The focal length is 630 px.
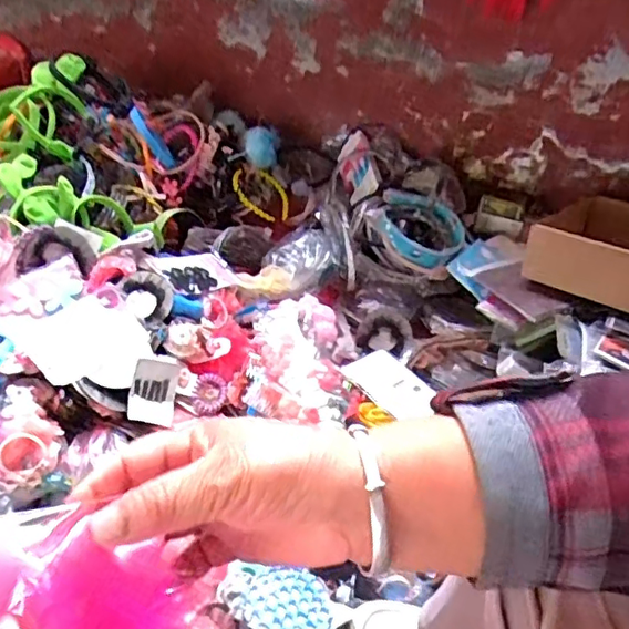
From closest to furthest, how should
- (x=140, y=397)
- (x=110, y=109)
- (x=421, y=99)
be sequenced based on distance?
(x=140, y=397) → (x=110, y=109) → (x=421, y=99)

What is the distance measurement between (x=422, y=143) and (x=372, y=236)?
387 millimetres

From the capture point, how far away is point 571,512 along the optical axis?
10.59 inches

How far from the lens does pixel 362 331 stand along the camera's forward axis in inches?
42.79

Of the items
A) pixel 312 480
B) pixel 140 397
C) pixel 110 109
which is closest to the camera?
pixel 312 480

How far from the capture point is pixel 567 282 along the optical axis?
3.031 feet

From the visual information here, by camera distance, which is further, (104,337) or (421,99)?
(421,99)

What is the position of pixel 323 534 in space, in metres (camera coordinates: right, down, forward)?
(0.004, 0.096, 0.277)

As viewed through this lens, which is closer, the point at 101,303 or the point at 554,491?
the point at 554,491

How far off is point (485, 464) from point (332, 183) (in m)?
1.132

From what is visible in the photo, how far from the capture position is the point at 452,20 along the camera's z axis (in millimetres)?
1169

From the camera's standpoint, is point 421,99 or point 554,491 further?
point 421,99

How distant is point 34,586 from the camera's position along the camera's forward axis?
240 millimetres

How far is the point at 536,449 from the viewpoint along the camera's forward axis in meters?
0.275

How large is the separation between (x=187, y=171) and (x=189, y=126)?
8.1cm

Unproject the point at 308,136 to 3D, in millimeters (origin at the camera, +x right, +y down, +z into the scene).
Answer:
(-14, -402, 1428)

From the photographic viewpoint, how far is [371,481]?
265 mm

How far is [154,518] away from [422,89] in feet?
3.927

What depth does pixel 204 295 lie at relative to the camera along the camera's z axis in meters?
0.995

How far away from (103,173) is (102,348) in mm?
512

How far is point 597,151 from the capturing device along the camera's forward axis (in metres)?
1.224

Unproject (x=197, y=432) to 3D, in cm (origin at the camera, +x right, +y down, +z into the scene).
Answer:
(-5.4, 5.5, 29.4)

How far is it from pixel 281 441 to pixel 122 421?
0.592 metres
